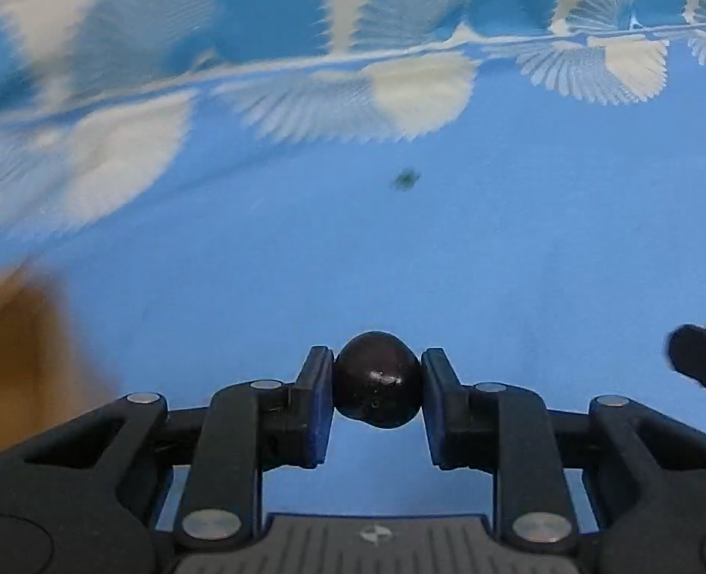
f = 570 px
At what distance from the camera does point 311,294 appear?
Roughly 15.8 inches from the viewpoint.

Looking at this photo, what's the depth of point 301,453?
The camera is 4.1 inches from point 301,453.

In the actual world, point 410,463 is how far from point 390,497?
The distance is about 1.0 inches.

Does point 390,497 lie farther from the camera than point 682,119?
No.

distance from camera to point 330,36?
Looks like 21.3 inches.

